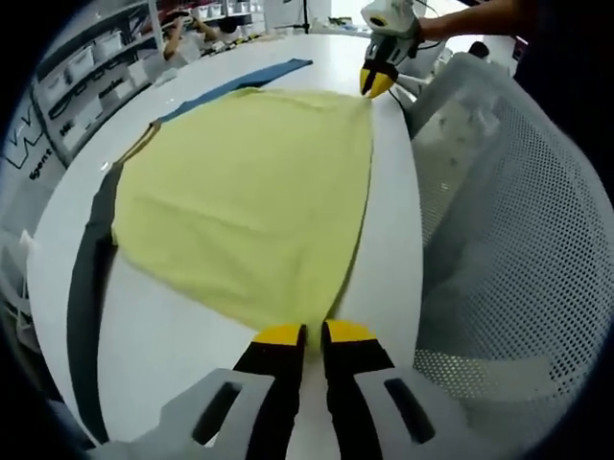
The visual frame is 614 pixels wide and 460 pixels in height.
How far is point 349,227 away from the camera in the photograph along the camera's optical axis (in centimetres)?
16.5

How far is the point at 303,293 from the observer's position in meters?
0.138

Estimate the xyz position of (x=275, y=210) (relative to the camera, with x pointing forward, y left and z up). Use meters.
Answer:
(0.173, 0.030, 0.016)

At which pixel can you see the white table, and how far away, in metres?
(173, 331), 0.119 metres

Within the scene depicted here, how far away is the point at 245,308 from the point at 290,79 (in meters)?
0.453

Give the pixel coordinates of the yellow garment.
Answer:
(251, 192)

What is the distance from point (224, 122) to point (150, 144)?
152 mm

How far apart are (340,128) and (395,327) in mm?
232

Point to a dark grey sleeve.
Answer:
[88, 287]

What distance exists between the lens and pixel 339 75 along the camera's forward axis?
37.8cm

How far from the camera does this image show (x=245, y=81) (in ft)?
1.208

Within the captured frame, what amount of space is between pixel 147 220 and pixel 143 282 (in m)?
0.070

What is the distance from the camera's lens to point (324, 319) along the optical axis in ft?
0.422

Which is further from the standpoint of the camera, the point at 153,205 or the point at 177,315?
the point at 153,205

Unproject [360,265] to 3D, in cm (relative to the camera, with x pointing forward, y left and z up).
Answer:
(14.9, -3.7, -2.8)

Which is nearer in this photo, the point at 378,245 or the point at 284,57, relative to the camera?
the point at 378,245

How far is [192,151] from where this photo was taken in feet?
0.739

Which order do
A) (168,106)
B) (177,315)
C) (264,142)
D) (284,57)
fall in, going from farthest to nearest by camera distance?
(284,57), (168,106), (264,142), (177,315)

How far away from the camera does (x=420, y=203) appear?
0.608ft

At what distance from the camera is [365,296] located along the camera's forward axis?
5.40 inches
